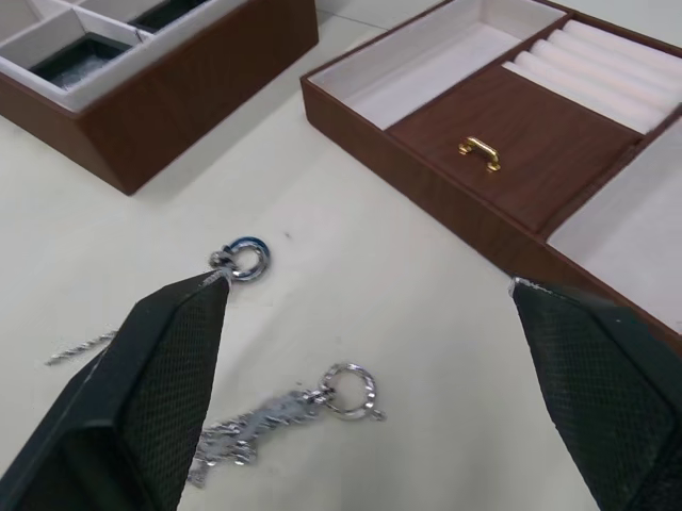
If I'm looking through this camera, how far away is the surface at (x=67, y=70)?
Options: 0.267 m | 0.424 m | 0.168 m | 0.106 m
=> 0.267 m
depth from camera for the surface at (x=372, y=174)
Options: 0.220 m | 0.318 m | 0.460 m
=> 0.220 m
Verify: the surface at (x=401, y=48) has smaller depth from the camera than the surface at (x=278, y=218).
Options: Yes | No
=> No
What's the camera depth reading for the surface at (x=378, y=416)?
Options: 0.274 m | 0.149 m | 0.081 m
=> 0.149 m
